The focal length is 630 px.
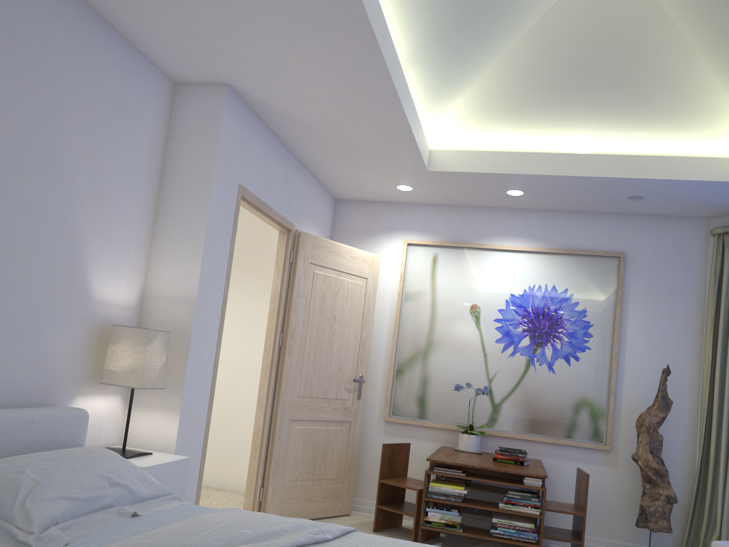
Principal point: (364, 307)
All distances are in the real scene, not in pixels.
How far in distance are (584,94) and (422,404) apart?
8.17 ft

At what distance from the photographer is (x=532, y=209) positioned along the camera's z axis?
4932 mm

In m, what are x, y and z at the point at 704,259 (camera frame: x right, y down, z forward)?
(2.48, -0.35, 4.61)

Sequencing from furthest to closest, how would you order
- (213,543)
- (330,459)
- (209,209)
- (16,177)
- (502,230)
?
(502,230) > (330,459) > (209,209) > (16,177) > (213,543)

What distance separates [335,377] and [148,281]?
181 cm

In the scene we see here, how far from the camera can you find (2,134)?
2.29 metres

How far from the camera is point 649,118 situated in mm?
3914

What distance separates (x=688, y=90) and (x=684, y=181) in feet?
1.82

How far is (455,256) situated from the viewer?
5.01 metres

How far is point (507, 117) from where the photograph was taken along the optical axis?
4.12 metres

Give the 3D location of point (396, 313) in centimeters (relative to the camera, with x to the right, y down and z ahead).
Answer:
(25, 5, 504)

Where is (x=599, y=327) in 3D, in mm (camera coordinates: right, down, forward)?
(1754, 154, 4701)

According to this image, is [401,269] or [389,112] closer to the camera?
[389,112]

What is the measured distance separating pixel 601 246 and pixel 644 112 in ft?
3.81

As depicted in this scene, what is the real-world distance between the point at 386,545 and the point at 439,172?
9.16 ft

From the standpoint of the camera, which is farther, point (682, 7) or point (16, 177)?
point (682, 7)

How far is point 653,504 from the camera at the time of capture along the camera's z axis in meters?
4.21

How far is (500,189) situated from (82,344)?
298 centimetres

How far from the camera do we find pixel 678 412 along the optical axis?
4.52 meters

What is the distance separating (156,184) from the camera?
10.7 ft

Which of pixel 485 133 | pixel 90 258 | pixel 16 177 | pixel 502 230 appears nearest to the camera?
pixel 16 177

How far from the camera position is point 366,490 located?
16.2 ft

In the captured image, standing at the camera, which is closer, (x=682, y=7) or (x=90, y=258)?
(x=90, y=258)
